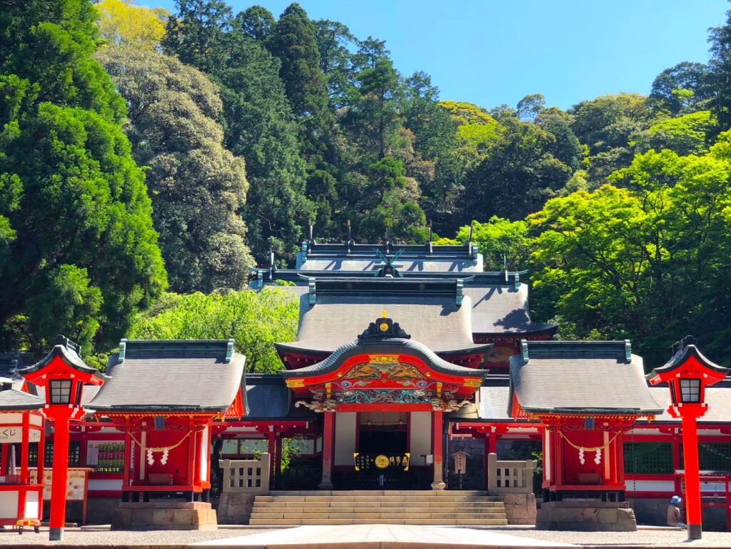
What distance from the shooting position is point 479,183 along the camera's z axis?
229 feet

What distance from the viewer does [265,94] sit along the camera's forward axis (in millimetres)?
64188

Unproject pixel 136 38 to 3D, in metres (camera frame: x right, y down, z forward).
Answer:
(-16.06, -16.56, 72.12)

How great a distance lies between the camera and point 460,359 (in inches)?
1133

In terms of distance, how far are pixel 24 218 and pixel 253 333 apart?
866cm

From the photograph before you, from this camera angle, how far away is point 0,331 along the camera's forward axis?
34750mm

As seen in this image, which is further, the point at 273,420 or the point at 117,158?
the point at 117,158

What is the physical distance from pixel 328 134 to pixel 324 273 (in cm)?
2662

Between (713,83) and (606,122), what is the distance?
15290 mm

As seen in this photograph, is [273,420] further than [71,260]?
No

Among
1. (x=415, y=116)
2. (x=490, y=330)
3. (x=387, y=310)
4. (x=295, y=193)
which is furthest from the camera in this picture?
(x=415, y=116)

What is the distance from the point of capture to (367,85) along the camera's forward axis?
71.8 metres

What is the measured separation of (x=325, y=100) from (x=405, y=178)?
8.94 metres

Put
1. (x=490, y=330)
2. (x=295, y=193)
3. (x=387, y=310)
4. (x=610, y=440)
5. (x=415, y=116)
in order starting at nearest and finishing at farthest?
1. (x=610, y=440)
2. (x=387, y=310)
3. (x=490, y=330)
4. (x=295, y=193)
5. (x=415, y=116)

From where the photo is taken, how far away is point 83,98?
36906 mm

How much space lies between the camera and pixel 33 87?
35531 millimetres

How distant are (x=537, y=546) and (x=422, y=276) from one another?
32281 mm

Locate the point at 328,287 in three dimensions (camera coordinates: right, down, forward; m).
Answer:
(-1.16, 0.39, 32.47)

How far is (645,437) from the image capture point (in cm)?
2720

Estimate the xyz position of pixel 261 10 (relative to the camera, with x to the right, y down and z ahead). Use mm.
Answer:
(-7503, -19055, 74250)

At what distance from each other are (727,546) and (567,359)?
8.79 m

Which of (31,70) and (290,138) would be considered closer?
(31,70)

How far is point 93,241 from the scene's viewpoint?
34281 mm
